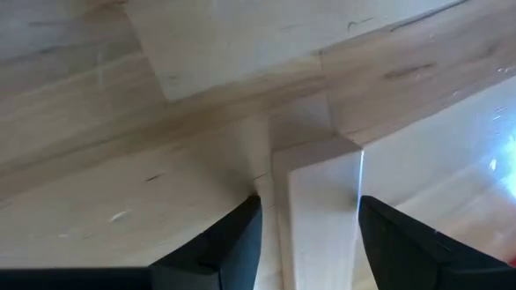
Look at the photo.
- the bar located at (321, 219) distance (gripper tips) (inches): 0.3
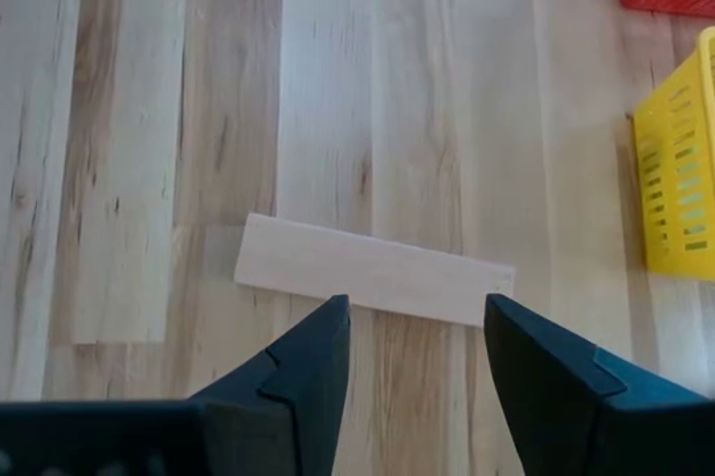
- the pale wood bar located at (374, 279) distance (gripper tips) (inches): 3.2
